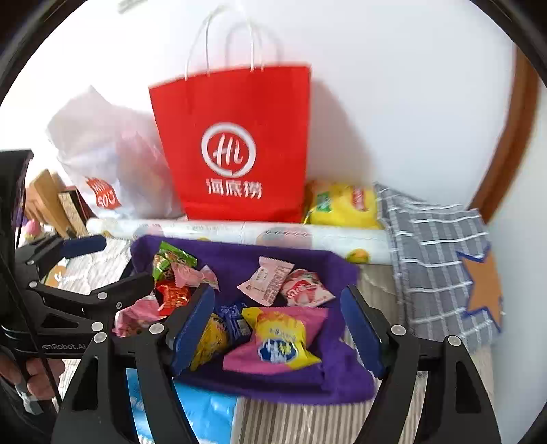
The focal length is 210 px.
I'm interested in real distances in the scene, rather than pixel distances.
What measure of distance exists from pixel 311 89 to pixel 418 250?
1.029ft

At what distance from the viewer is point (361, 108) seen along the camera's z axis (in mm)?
299

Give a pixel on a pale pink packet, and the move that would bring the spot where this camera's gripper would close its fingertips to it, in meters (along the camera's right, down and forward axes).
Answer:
(266, 281), offset (-0.017, 0.031, 0.152)

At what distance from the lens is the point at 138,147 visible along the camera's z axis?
0.986ft

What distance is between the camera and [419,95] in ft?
0.816

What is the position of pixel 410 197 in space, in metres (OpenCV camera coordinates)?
(0.294, -0.076, 0.396)

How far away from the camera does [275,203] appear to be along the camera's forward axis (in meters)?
0.332

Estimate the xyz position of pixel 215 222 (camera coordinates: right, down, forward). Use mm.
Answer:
(-101, -16, 333)

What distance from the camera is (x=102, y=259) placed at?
0.328 meters

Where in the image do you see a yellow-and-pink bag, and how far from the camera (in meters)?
[282,338], 0.190 meters

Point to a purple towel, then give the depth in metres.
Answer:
(239, 259), 0.323 metres

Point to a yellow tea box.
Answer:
(342, 205)

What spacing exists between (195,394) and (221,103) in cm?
33.4

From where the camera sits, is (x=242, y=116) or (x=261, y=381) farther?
(x=242, y=116)

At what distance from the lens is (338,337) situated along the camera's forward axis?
216 mm

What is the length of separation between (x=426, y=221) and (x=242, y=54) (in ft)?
1.411

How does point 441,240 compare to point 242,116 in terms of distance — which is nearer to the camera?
point 242,116

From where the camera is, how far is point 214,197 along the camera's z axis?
34.7 cm

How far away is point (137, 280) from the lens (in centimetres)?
12.2

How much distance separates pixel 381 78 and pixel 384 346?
37.5 cm

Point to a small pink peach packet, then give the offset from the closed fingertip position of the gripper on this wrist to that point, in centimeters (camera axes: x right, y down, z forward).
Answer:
(191, 276), offset (-12.0, 2.5, 14.0)
